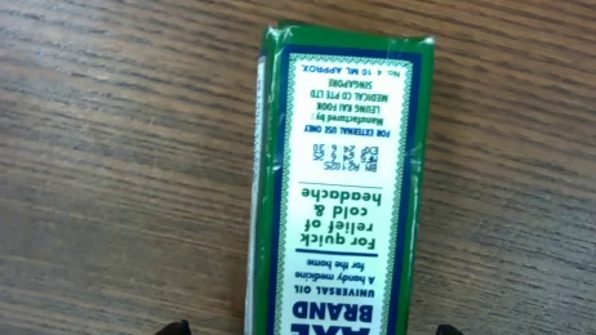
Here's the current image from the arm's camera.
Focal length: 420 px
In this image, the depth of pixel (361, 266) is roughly 8 cm.
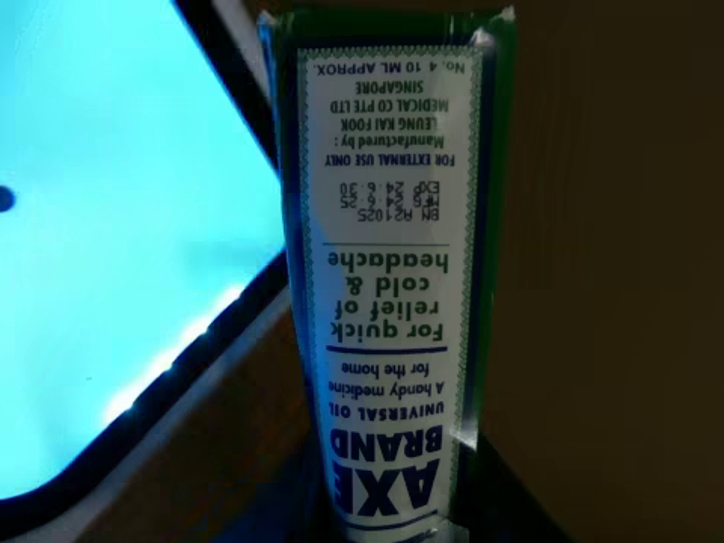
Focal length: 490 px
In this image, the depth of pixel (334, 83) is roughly 6 cm.
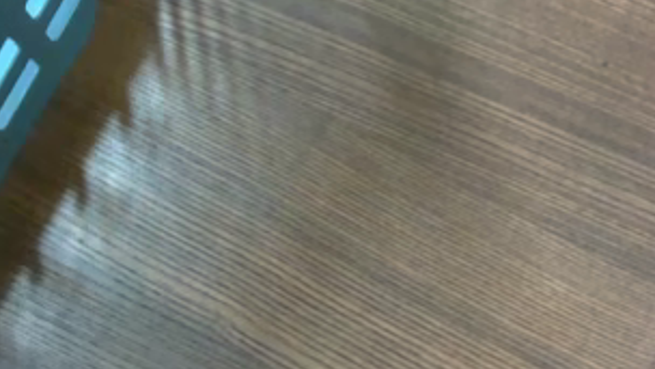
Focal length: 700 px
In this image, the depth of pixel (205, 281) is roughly 28 cm.
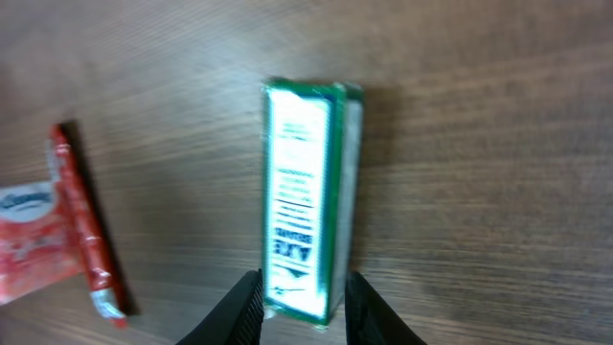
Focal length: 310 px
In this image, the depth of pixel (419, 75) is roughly 11 cm.
